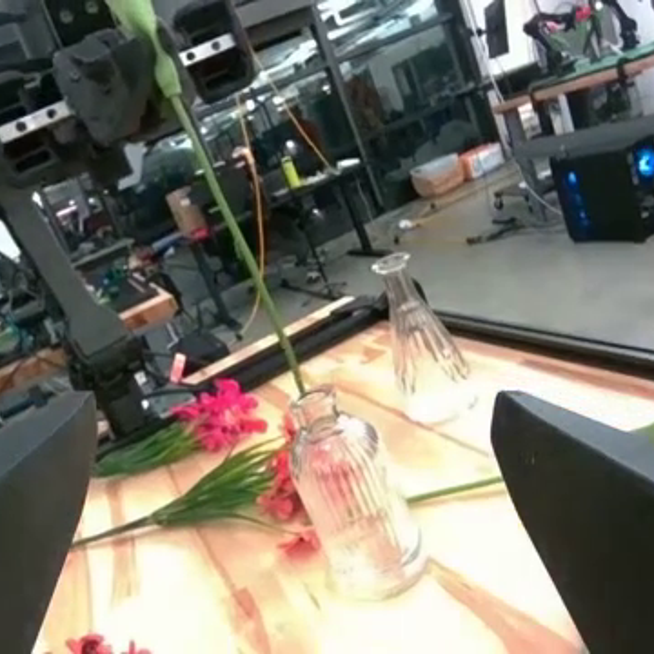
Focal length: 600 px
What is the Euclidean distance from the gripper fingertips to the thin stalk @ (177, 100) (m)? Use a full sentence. The Euclidean distance from the gripper fingertips to the thin stalk @ (177, 100) is 0.273 metres.
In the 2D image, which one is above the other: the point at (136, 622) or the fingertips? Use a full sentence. In the 2D image, the fingertips are above the point at (136, 622).
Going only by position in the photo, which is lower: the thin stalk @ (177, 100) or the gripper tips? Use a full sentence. The gripper tips are lower in the photo.
